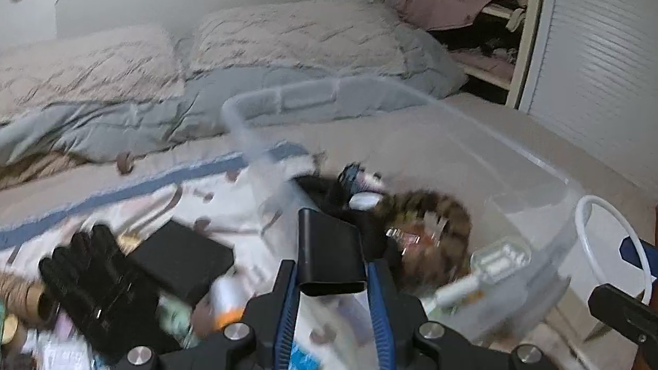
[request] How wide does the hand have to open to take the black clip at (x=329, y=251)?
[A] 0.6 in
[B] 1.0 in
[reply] B
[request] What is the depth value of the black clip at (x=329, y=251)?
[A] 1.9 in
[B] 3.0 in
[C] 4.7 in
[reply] C
